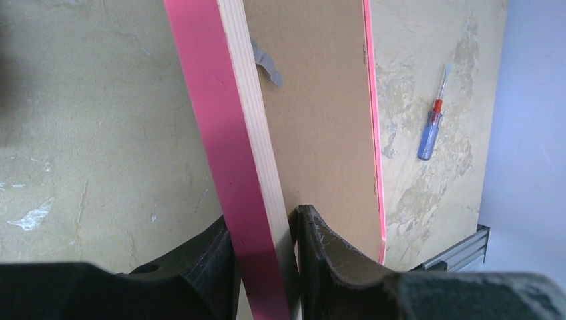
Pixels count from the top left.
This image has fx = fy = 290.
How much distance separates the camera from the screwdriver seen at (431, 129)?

478 mm

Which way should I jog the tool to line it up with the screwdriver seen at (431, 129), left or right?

right

